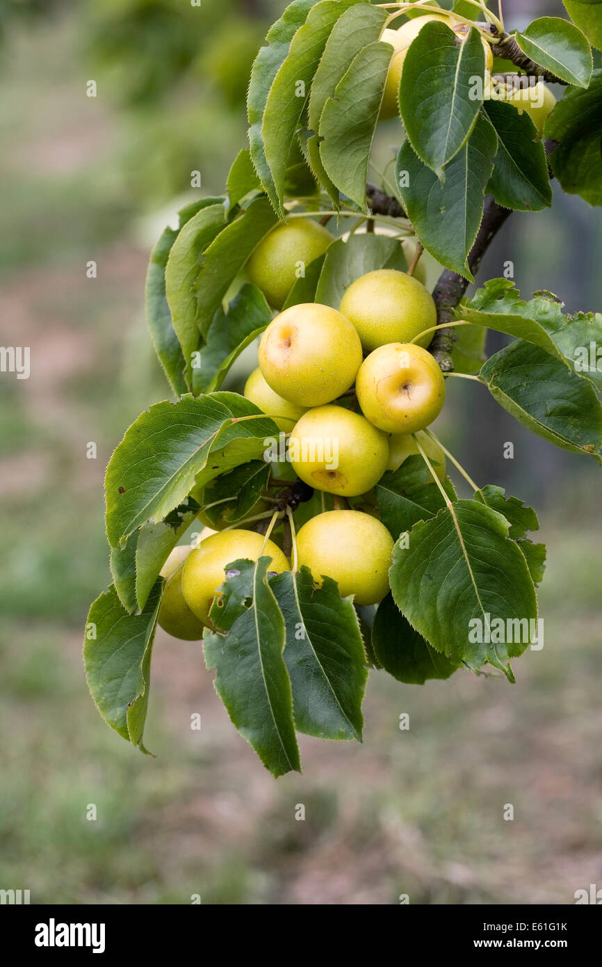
The vector from the cluster of pear at (327, 424) to the pear stem at (432, 471) has a length of 5.8cm.
The estimated depth of the pear stem at (432, 471) from the camera is 69.4cm.
The cluster of pear at (327, 424) sits 68.6cm from the camera.
The distance from the camera to the leaf at (253, 664) is 66.3cm.
The picture puts the surface at (300, 235) at a depth of 76.9cm.
From the look of it, the surface at (353, 261) is 74.4cm from the camera.
